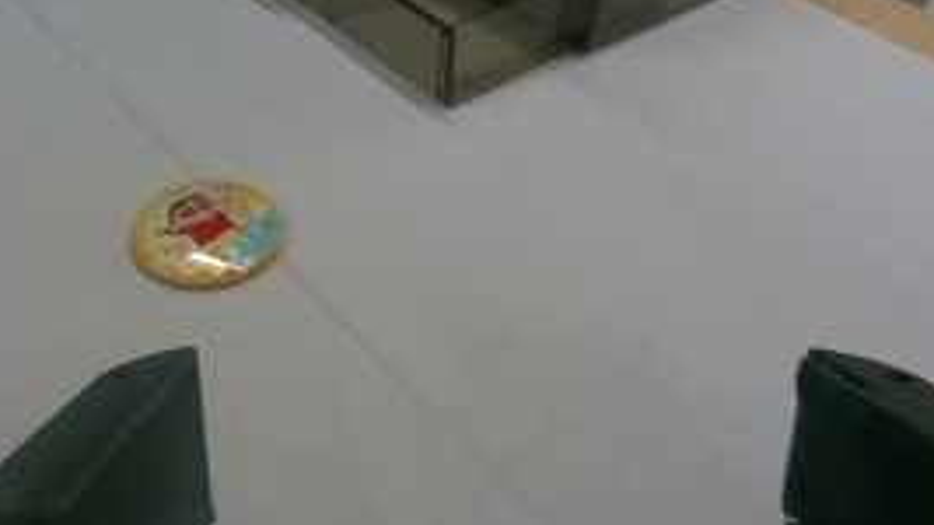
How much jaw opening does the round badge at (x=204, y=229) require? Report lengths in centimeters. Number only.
4.4
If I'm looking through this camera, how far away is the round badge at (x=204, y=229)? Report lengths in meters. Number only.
0.225
